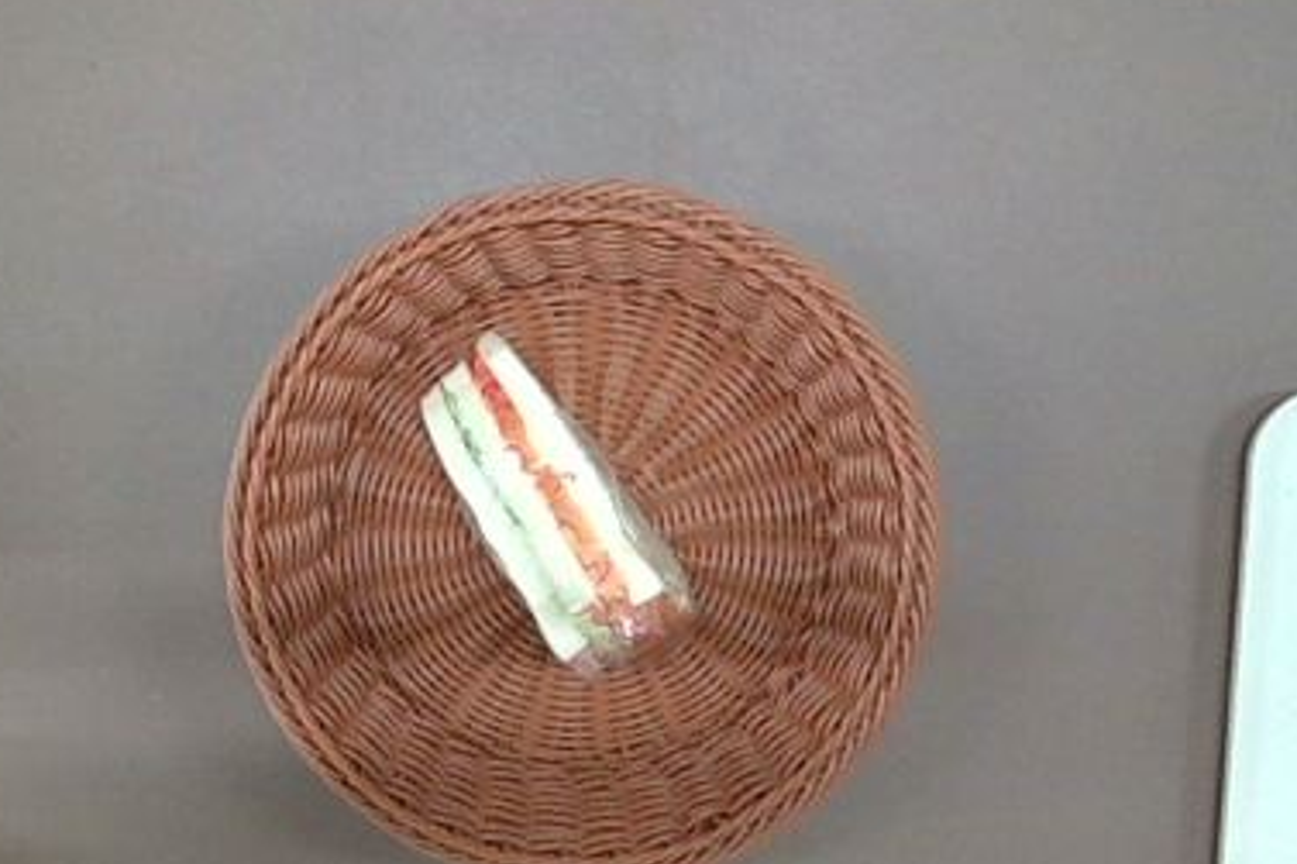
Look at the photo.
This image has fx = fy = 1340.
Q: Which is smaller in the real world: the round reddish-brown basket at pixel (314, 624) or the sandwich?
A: the sandwich
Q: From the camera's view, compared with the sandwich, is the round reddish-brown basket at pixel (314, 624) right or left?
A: left
